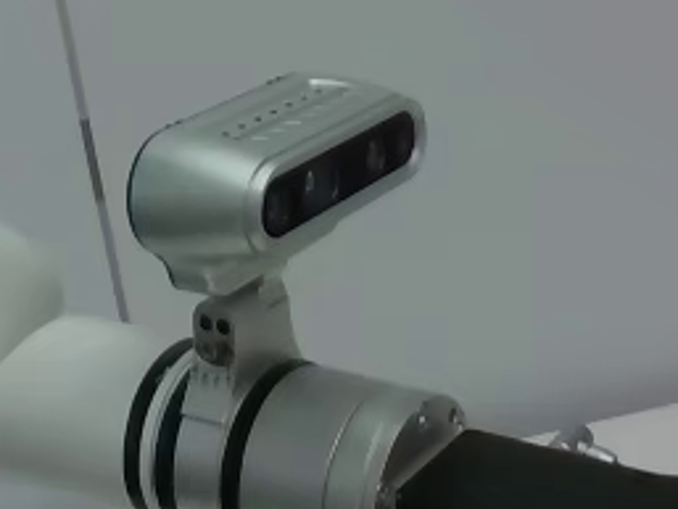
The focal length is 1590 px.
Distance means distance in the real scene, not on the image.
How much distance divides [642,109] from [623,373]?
142mm

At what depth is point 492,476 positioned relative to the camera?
46.6cm

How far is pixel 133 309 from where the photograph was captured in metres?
0.806

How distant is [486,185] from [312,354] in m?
0.126

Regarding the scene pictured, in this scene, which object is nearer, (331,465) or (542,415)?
(331,465)

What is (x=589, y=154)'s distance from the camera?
84.8 cm

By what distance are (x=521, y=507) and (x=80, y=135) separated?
0.395m

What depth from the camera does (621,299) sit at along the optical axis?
2.845 feet

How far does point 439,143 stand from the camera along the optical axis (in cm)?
82.8

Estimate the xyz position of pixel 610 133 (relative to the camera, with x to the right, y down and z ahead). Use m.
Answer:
(0.142, -0.064, 0.849)

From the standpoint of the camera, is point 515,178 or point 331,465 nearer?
point 331,465

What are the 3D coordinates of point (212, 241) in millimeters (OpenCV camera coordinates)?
(-36, -4, 449)

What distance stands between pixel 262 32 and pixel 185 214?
36.1 centimetres

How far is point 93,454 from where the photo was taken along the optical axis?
20.20 inches

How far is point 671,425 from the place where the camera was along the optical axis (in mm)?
849

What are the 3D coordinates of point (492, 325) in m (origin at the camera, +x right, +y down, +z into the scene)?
(0.080, 0.037, 0.854)

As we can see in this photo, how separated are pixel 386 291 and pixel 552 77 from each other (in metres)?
0.140

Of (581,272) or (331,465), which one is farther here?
(581,272)

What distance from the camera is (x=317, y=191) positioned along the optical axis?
1.495ft

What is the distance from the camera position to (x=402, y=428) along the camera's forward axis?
1.536 feet

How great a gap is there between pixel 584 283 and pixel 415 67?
0.149 meters
